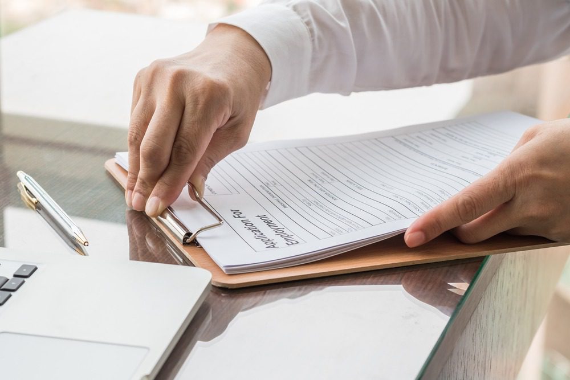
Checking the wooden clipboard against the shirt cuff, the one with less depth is the wooden clipboard.
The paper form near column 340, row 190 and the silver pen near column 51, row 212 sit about 22.8 cm from each other.
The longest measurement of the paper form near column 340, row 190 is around 29.4 cm.
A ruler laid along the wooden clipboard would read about 28.0 cm.
